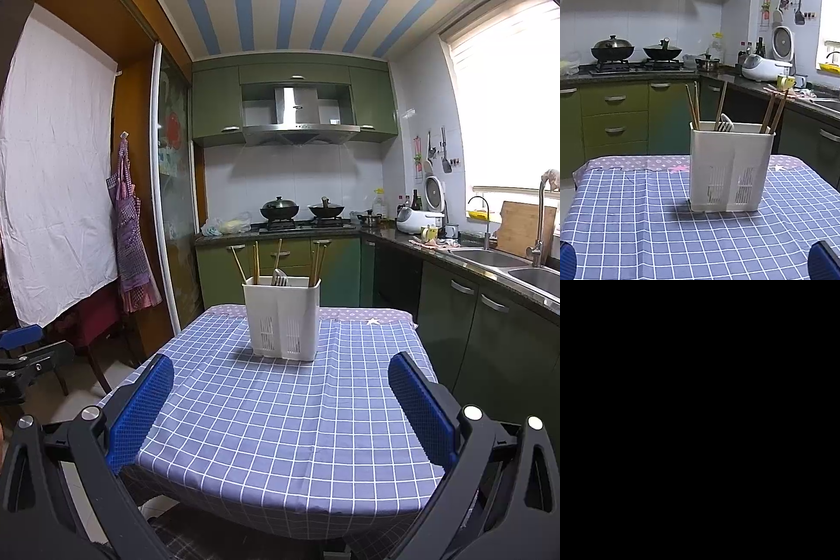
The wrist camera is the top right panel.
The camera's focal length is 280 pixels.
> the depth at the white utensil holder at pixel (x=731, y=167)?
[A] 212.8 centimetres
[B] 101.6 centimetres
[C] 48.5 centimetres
C
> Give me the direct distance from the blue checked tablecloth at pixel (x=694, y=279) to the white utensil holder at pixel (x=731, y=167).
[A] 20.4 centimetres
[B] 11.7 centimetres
A
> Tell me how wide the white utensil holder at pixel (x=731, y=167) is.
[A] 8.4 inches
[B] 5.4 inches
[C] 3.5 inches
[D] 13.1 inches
B
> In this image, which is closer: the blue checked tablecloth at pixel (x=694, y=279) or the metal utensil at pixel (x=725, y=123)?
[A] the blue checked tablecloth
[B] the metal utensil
A
